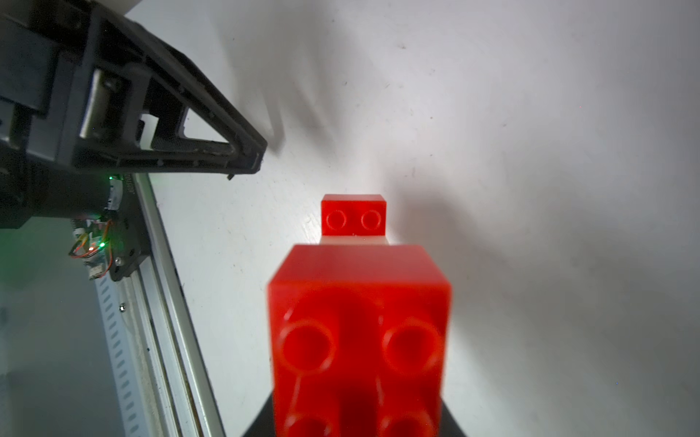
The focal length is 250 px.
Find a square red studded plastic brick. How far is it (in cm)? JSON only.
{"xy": [353, 214], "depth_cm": 12.1}
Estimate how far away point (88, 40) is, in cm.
9.4
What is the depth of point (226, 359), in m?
0.218
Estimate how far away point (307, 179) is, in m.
0.192
